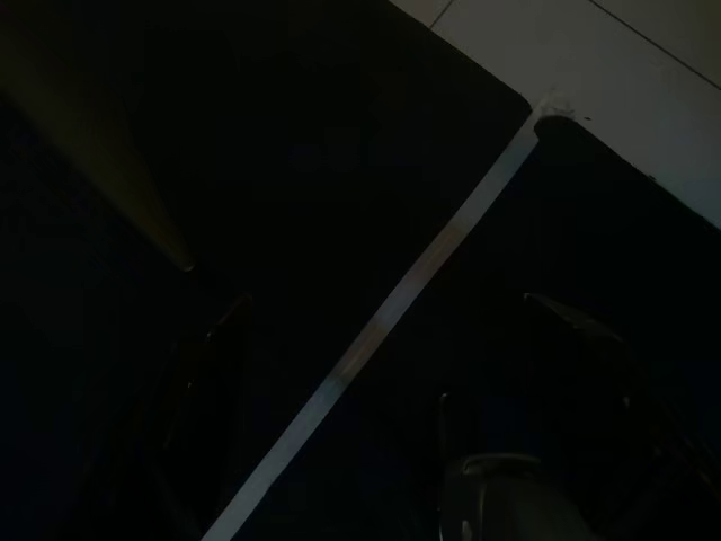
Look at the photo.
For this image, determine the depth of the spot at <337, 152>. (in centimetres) Estimated at 68.2 centimetres.
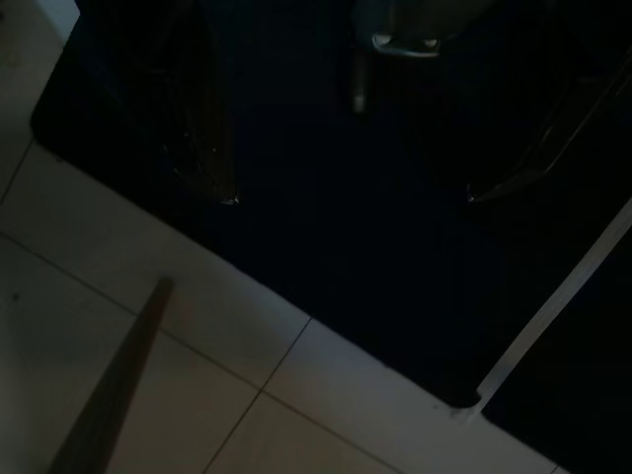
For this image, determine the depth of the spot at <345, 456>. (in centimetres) Estimated at 79.2 centimetres.
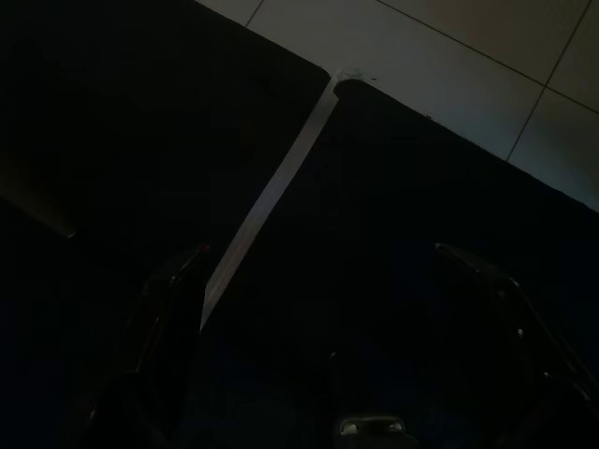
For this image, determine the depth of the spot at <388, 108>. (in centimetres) Estimated at 72.4 centimetres.
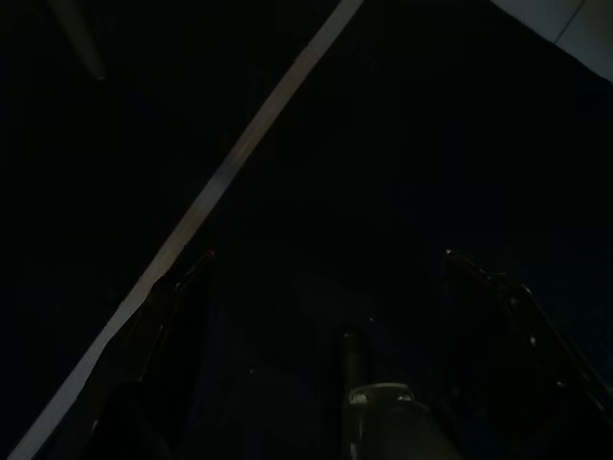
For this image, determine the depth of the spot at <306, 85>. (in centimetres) Estimated at 69.0 centimetres.
